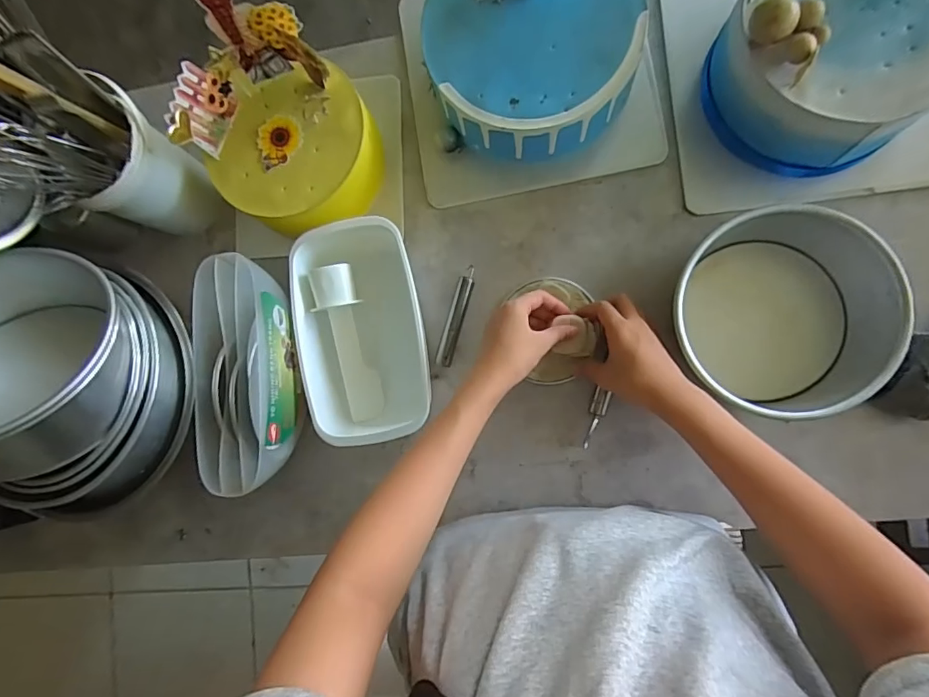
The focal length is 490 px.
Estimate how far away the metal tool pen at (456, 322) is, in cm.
55.0
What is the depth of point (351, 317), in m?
0.509
